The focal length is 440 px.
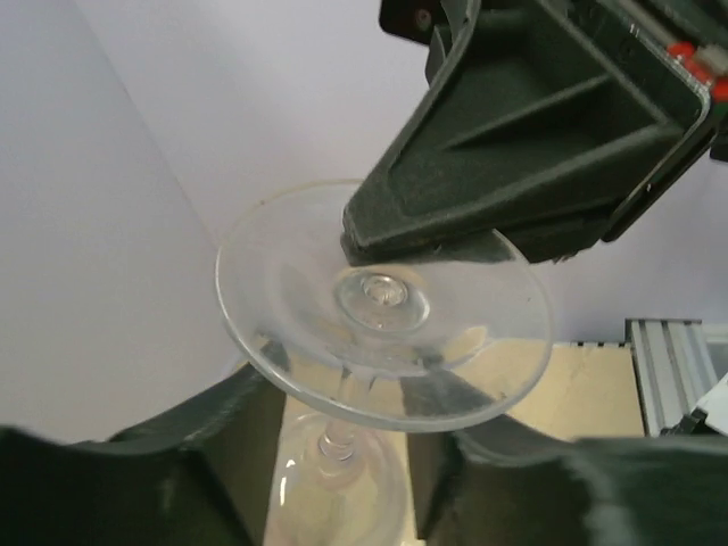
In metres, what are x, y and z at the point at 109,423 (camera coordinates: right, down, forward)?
(-0.400, 0.226, 0.673)

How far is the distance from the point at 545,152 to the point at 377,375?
7.2 centimetres

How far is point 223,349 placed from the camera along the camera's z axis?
2.952 ft

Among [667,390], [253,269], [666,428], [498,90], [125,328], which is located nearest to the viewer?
[253,269]

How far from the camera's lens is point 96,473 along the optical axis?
4.3cm

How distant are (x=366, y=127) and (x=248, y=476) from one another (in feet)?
1.976

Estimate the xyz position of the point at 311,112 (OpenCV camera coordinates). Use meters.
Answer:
(-0.087, -0.244, 0.652)

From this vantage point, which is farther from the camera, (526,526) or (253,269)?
(253,269)

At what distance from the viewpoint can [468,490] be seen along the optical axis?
62 millimetres

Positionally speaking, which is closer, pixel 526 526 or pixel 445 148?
pixel 526 526

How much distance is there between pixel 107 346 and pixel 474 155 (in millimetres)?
724

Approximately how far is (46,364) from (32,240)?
0.554 ft

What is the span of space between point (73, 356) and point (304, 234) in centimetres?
68.2

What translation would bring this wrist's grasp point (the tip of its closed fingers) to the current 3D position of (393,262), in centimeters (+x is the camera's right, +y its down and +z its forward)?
(1.3, -2.8, -4.6)

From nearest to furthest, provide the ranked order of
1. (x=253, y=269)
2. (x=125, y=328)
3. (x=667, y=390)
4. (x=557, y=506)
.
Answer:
1. (x=557, y=506)
2. (x=253, y=269)
3. (x=667, y=390)
4. (x=125, y=328)

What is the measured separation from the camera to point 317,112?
2.128 feet

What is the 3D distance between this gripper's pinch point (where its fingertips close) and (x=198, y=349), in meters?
0.770

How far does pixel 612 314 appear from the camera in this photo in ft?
2.269

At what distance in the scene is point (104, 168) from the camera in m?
0.680

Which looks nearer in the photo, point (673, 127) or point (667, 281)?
point (673, 127)

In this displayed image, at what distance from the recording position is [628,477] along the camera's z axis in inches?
1.23

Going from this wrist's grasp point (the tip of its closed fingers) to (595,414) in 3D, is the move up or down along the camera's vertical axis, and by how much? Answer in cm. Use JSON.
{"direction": "down", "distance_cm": 16.2}

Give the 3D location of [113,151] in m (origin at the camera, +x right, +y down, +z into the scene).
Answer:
(-0.407, -0.198, 0.695)

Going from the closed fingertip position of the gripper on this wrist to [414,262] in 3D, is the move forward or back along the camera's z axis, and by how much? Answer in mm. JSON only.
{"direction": "back", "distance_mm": 45}

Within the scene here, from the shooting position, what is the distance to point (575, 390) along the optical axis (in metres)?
0.636

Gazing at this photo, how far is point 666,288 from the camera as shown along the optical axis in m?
0.639
